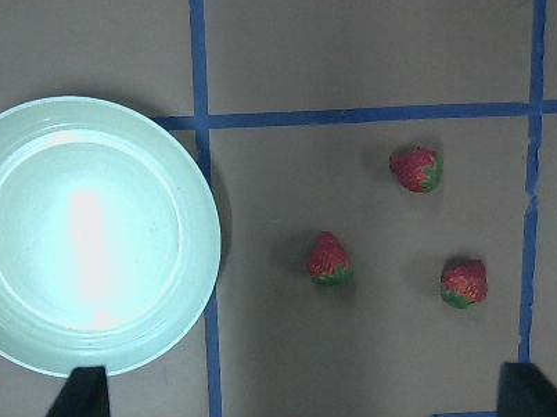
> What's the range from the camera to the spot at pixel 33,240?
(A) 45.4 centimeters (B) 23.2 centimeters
(A)
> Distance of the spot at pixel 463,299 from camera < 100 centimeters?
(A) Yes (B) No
(A)
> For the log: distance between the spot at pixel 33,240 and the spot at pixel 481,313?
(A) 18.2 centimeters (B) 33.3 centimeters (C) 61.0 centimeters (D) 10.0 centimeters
(B)
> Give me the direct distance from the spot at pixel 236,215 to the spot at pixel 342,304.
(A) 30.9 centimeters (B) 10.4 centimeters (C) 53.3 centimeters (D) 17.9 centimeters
(B)
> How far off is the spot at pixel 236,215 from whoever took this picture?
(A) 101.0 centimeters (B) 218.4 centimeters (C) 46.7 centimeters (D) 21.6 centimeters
(C)
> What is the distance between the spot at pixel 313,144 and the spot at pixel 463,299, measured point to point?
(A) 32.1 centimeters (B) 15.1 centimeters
(B)
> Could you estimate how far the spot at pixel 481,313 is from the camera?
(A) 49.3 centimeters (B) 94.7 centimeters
(A)
